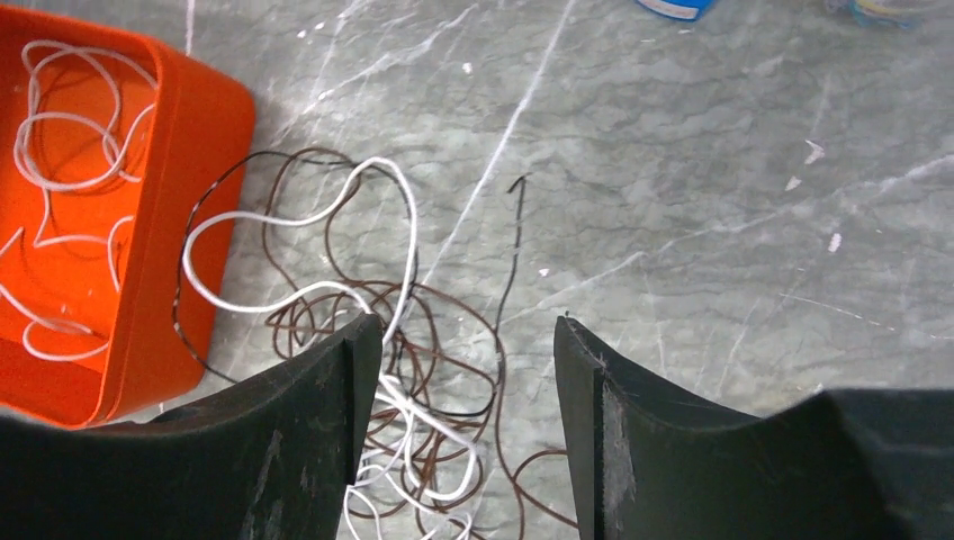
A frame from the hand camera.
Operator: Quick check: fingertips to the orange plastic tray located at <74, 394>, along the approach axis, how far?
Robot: 2.9 centimetres
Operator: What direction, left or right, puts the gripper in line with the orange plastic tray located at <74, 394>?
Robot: Left
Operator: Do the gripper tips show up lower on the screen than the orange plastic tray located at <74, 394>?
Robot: No
